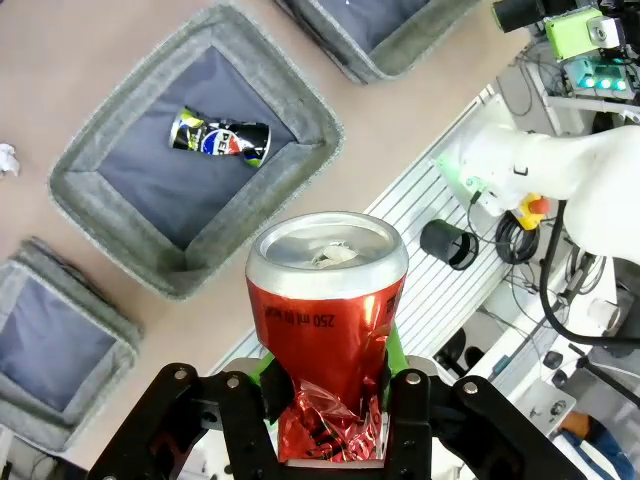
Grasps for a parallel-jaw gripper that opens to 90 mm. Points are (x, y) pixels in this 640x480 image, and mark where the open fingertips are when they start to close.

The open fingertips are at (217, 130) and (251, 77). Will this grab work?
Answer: No

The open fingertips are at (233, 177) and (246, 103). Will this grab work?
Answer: Yes

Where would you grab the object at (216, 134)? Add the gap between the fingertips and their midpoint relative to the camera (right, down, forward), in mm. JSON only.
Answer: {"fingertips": [[213, 162], [225, 114]], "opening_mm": 58, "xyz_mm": [-122, -124, 401]}

